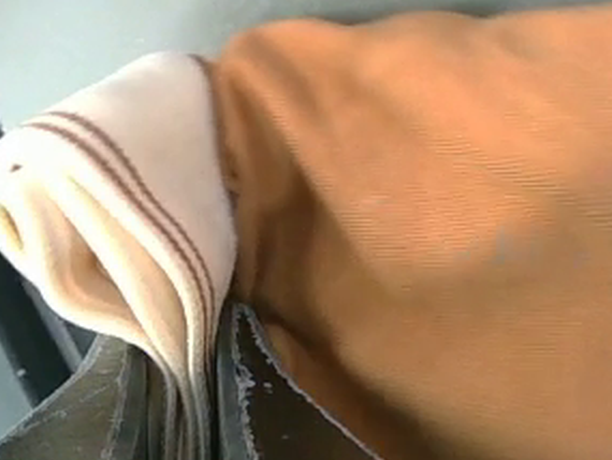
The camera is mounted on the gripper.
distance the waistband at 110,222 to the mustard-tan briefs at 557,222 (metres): 0.057
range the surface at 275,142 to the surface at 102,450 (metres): 0.060
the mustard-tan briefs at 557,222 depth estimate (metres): 0.109
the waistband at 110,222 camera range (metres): 0.111
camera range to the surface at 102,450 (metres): 0.083
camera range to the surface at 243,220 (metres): 0.131
